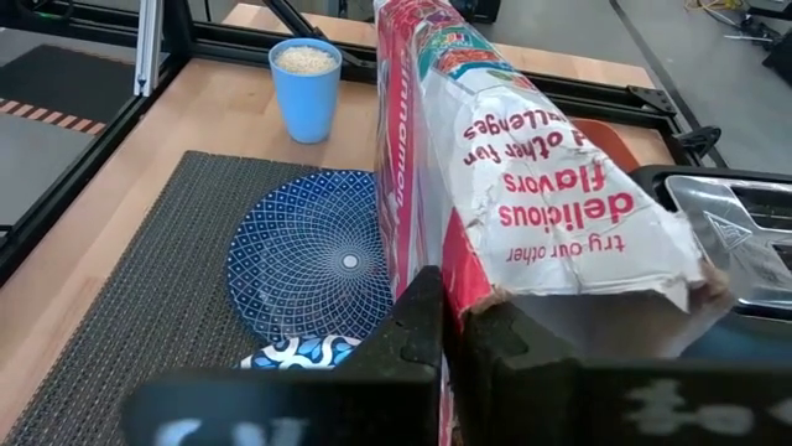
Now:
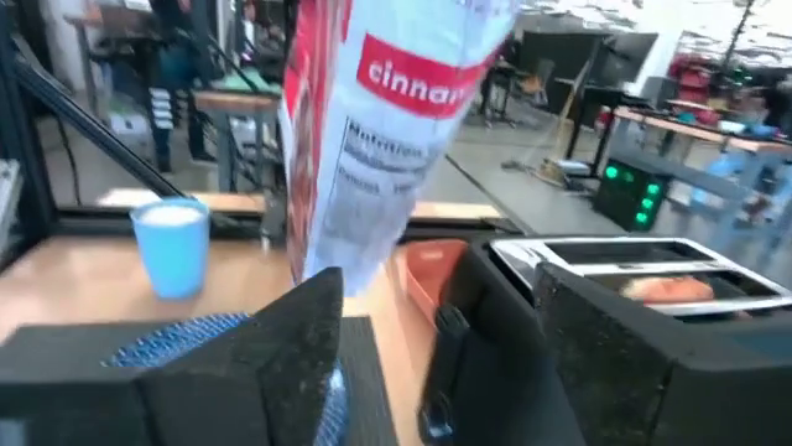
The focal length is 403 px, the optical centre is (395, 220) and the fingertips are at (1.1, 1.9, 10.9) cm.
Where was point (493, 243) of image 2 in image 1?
[669, 177]
